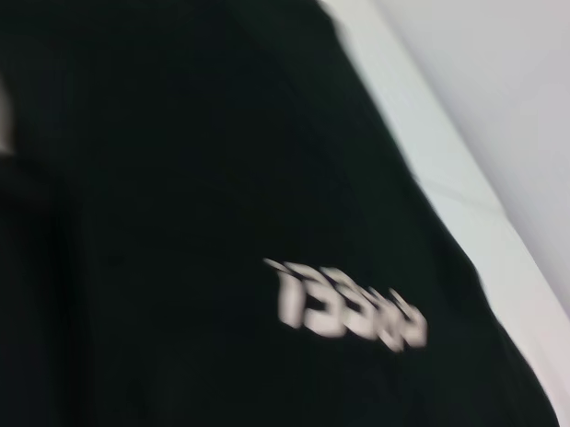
**Question:** Which one is closer to the lens, the spot at column 413, row 5 or the spot at column 69, row 341, in this image?
**Answer:** The spot at column 69, row 341.

**Question:** Which one is closer to the lens, the spot at column 99, row 412 or the spot at column 424, row 388, in this image?
**Answer:** The spot at column 99, row 412.

**Question:** Which one is closer to the lens, the spot at column 216, row 141 or the spot at column 333, row 215, in this image?
**Answer:** The spot at column 216, row 141.

